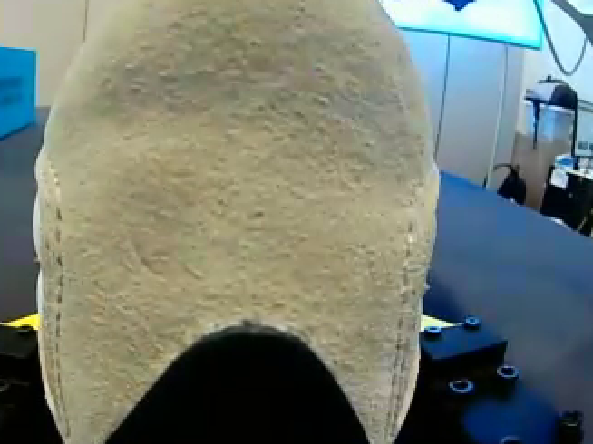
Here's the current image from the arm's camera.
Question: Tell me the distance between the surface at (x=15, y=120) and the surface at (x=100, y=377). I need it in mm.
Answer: 620 millimeters.

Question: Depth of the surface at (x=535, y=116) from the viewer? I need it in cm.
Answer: 243.6 centimeters.

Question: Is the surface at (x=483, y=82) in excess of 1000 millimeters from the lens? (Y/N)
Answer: Y.

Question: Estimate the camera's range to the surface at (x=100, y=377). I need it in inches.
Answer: 1.9 inches.

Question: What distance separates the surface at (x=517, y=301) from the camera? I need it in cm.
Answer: 20.4 centimeters.

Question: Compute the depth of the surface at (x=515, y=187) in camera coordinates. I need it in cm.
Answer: 237.8 centimeters.

